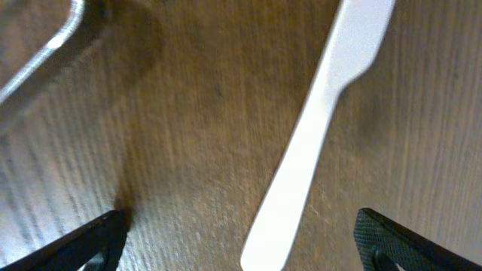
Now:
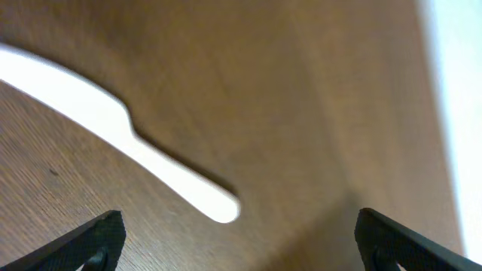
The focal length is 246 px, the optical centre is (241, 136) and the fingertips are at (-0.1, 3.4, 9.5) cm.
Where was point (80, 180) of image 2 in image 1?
[243, 116]
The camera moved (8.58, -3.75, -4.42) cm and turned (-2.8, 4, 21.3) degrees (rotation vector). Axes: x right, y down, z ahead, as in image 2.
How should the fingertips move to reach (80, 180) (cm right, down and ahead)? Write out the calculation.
In image 1: (243, 116)
Lens distortion: small
Corrected for the turn = (243, 116) rotated by (2.8, -4, -21.3) degrees = (216, 108)
Shift in x = 216 − 80 = 136 px
Pixels from centre = 216 − 241 = -25 px
Depth = (focal length × move right − pixels from centre × move ahead) / shift = (246 × 8.58 − (-25) × (-4.42)) / 136 = (2110.68 − 110.5) / 136 = 2000.18 / 136 = 14.7 cm
Right of the camera ≈ -9.8 cm
Down from the camera ≈ 2.7 cm
From the fingertips = (right, down, depth) − fingertips = (-9.8, 2.7, 14.7) − (-0.1, 3.4, 9.5) = (-9.7, -0.7, 5.2) cm
Would closing now pinch that exact spot? no
